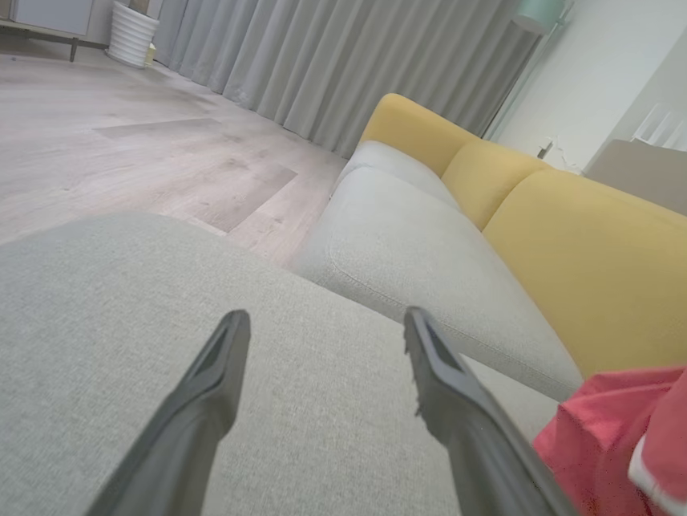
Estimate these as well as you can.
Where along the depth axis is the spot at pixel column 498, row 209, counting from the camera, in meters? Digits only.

1.7

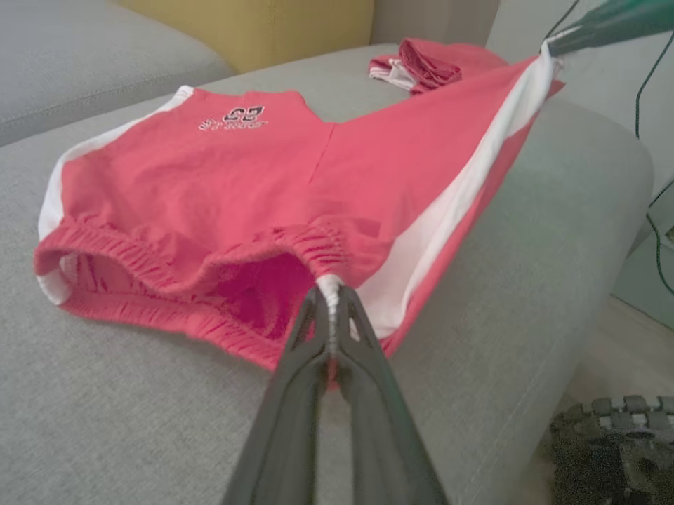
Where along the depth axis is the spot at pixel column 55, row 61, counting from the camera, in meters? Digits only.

0.5

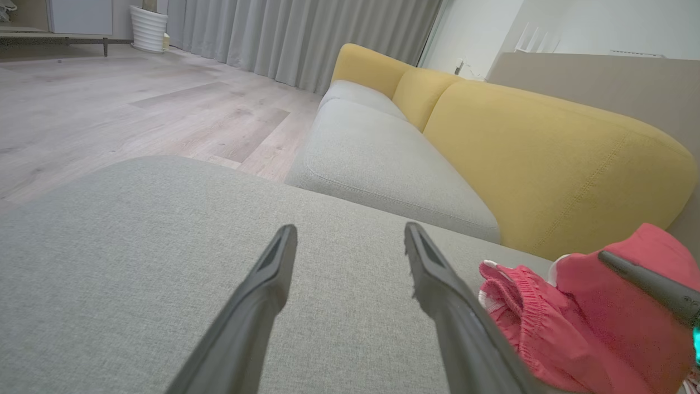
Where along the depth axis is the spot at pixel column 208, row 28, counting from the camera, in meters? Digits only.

3.2

